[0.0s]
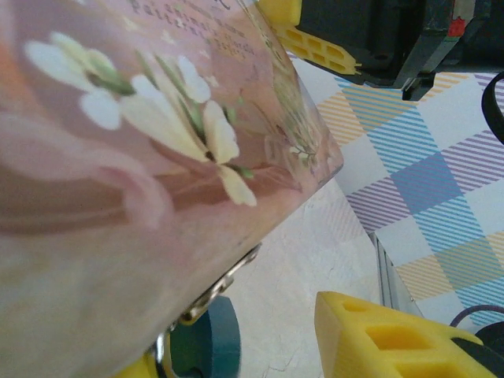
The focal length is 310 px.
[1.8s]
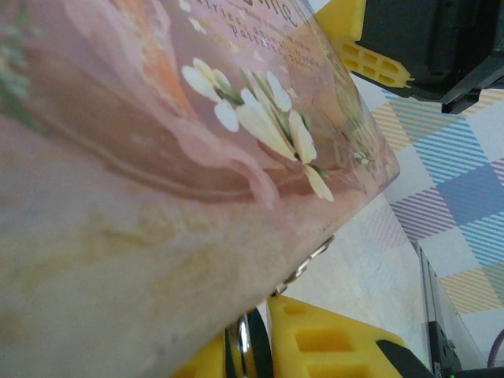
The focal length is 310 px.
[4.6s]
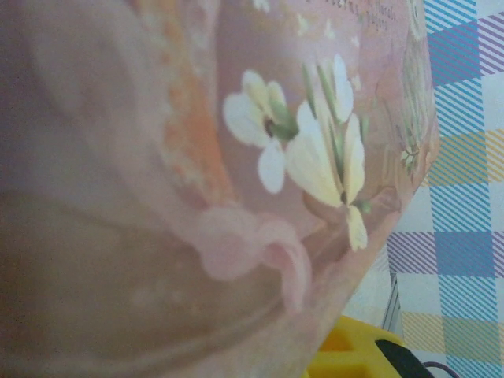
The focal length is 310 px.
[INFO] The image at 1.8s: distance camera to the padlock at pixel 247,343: 0.067 m
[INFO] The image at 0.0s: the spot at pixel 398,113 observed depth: 0.518 m
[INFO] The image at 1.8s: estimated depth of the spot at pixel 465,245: 0.565 m
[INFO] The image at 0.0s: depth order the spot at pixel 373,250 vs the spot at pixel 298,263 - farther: The spot at pixel 373,250
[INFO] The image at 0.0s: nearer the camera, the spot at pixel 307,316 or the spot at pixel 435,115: The spot at pixel 307,316
